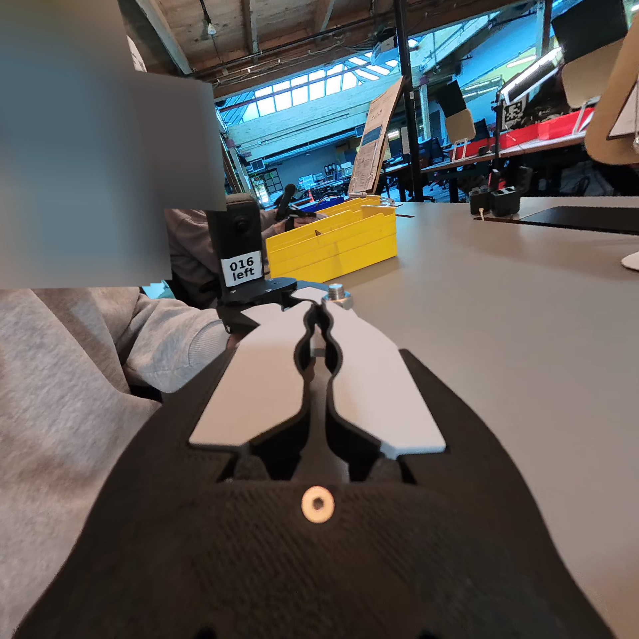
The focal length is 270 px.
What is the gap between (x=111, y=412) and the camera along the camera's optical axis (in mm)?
256

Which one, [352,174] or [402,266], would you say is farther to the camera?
[352,174]

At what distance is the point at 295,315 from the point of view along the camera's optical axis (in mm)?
115

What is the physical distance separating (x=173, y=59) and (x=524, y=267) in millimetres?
5997

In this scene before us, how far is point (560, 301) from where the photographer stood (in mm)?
306

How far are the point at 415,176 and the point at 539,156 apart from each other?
977mm

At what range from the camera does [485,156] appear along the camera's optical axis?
2112 mm

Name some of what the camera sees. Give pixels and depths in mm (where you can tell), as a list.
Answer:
- black mat [570,218]: 505 mm
- nut [340,301]

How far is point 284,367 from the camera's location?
0.288ft

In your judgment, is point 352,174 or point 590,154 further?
point 352,174

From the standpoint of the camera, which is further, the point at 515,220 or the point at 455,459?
the point at 515,220

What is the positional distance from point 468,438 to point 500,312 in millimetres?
310

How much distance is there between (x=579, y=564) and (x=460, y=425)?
14.1 centimetres

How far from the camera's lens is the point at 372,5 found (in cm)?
475.8

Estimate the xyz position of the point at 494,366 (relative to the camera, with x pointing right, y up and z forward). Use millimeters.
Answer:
(164, -44, 251)

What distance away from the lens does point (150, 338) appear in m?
0.35

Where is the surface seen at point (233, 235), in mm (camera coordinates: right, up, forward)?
(-77, 75, 239)

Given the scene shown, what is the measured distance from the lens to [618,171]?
159.6 centimetres
